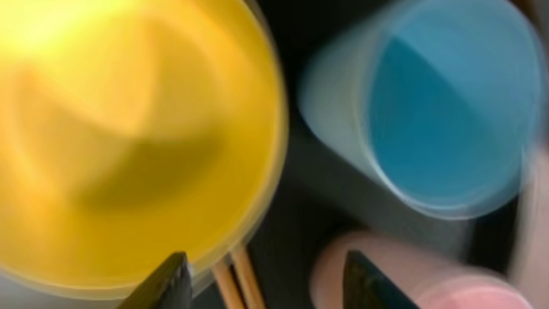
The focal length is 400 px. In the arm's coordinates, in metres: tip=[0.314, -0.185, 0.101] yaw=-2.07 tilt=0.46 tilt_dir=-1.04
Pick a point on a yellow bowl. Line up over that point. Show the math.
Yellow bowl: at (91, 99)
Spot straight below the gripper: (229, 209)
Gap right in the image ~ -0.054 m
Gap up in the image ~ 0.041 m
Image right, in the arm's axes = (cos(yaw), sin(yaw)) = (cos(-2.07), sin(-2.07)) = (-0.479, -0.878)
Image up, in the arm's axes = (-sin(yaw), cos(yaw)) = (0.878, -0.479)
Move = gap right * image right + gap up * image up = -0.054 * (-0.479, -0.878) + 0.041 * (0.878, -0.479) = (0.062, 0.028) m
New position = tip + move = (0.314, -0.185) + (0.062, 0.028) = (0.376, -0.157) m
Length of the move = sqrt(0.062**2 + 0.028**2) = 0.068 m
Lined up before the move (within 0.02 m)? 0.068 >= 0.02, so no
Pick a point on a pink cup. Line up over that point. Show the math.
Pink cup: at (471, 303)
Spot straight below the gripper: (229, 209)
Gap right in the image ~ 0.084 m
Gap up in the image ~ -0.031 m
Image right, in the arm's axes = (cos(yaw), sin(yaw)) = (cos(-2.07), sin(-2.07)) = (-0.479, -0.878)
Image up, in the arm's axes = (-sin(yaw), cos(yaw)) = (0.878, -0.479)
Move = gap right * image right + gap up * image up = 0.084 * (-0.479, -0.878) + (-0.031) * (0.878, -0.479) = (-0.067, -0.059) m
New position = tip + move = (0.314, -0.185) + (-0.067, -0.059) = (0.247, -0.244) m
Length of the move = sqrt((-0.067)**2 + (-0.059)**2) = 0.089 m
Lined up before the move (within 0.02 m)? 0.089 >= 0.02, so no
